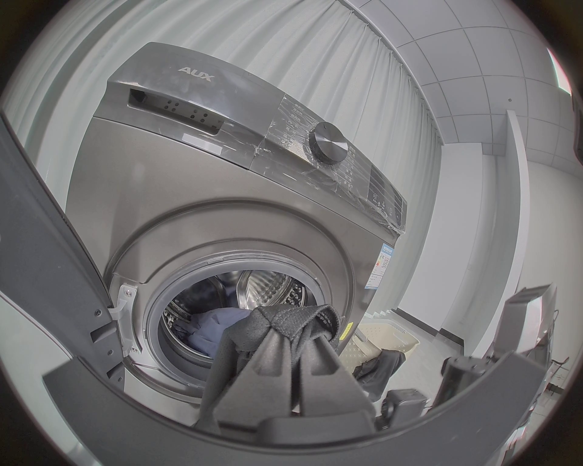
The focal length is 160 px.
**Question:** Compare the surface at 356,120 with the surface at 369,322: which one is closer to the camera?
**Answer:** The surface at 369,322, by the look of it.

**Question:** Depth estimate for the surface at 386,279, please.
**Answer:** I'd estimate 152.3 cm.

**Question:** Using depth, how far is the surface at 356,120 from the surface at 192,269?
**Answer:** About 118.3 cm, straight-line.

